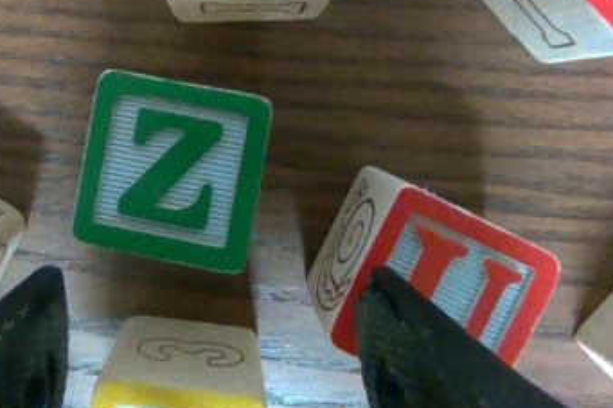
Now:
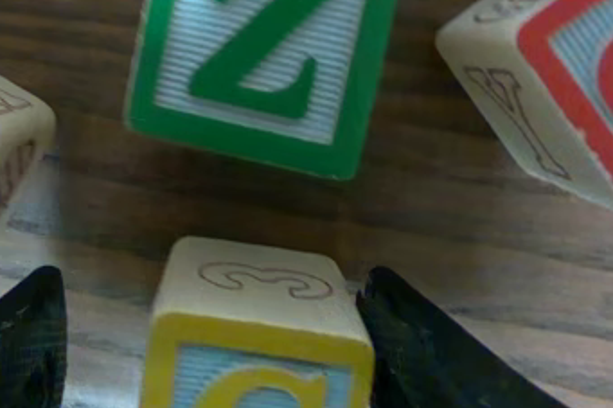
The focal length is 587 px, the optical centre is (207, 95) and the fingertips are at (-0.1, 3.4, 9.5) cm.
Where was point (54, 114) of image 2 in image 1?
[23, 217]
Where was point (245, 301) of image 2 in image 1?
[170, 370]
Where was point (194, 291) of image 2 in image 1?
[131, 364]
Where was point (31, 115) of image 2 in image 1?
[3, 222]
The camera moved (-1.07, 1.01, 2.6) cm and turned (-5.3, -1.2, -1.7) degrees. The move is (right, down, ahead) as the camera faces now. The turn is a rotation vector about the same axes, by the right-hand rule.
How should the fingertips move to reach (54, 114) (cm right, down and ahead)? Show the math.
In image 1: (23, 217)
Lens distortion: small
Corrected for the turn = (23, 217) rotated by (5.3, 1.2, 1.7) degrees = (36, 156)
Shift in y = 156 − 114 = 42 px
Pixels from centre = 156 − 95 = 61 px
Depth = (focal length × move down − pixels from centre × move ahead) / shift = (587 × 1.01 − 61 × 2.6) / 42 = (592.87 − 158.6) / 42 = 434.27 / 42 = 10.3 cm
Right of the camera = (x − centre x) × depth / focal length = (54 − 207) × 10.3 / 587 = -2.7 cm
Down from the camera = (y − centre y) × depth / focal length = (114 − 95) × 10.3 / 587 = 0.3 cm
Offset = (right, down, depth) − fingertips = (-2.7, 0.3, 10.3) − (-0.1, 3.4, 9.5) = (-2.6, -3.1, 0.8) cm
Between the fingers? no
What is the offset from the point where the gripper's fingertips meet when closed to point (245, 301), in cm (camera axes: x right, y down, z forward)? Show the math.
In image 1: (170, 370)
Lens distortion: small
Corrected for the turn = (170, 370) rotated by (5.3, 1.2, 1.7) degrees = (176, 305)
Shift in x = 176 − 245 = -69 px
Pixels from centre = 176 − 207 = -31 px
Depth = (focal length × move right − pixels from centre × move ahead) / shift = (587 × (-1.07) − (-31) × 2.6) / (-69) = (-628.09 − (-80.6)) / (-69) = -547.49 / (-69) = 7.9 cm
Right of the camera = (x − centre x) × depth / focal length = (245 − 207) × 7.9 / 587 = 0.5 cm
Down from the camera = (y − centre y) × depth / focal length = (301 − 95) × 7.9 / 587 = 2.8 cm
Offset = (right, down, depth) − fingertips = (0.5, 2.8, 7.9) − (-0.1, 3.4, 9.5) = (0.6, -0.6, -1.6) cm
Between the fingers? maybe
